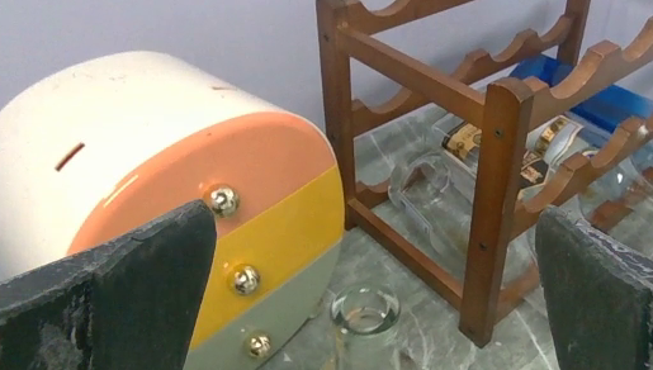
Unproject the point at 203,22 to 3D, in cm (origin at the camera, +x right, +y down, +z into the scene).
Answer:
(-12.6, -17.0, 58.0)

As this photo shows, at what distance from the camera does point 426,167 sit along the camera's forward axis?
618 mm

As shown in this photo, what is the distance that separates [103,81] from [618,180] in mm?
521

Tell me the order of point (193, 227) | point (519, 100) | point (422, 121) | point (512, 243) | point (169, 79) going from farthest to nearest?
1. point (422, 121)
2. point (512, 243)
3. point (169, 79)
4. point (519, 100)
5. point (193, 227)

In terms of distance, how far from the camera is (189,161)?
0.347 m

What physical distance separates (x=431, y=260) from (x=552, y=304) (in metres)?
0.413

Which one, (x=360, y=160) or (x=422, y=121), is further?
(x=422, y=121)

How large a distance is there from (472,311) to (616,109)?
357 millimetres

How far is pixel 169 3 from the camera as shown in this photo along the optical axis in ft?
1.812

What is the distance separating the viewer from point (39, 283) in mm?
97

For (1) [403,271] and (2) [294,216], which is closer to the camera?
(2) [294,216]

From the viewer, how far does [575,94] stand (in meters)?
0.386

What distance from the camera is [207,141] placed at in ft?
1.156

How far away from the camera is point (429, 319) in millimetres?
530

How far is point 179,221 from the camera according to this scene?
131 millimetres

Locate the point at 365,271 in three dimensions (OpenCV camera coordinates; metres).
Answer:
(0.043, 0.091, 0.584)

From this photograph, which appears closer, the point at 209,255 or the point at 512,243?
the point at 209,255

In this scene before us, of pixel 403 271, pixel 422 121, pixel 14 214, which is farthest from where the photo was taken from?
pixel 422 121

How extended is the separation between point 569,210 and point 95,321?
0.541 m

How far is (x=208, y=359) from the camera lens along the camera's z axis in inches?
16.97

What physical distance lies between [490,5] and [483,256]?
49.0 cm

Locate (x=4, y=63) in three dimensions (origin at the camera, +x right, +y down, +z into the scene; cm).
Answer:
(-27.9, -10.7, 50.8)

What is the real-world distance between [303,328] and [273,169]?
8.07 inches
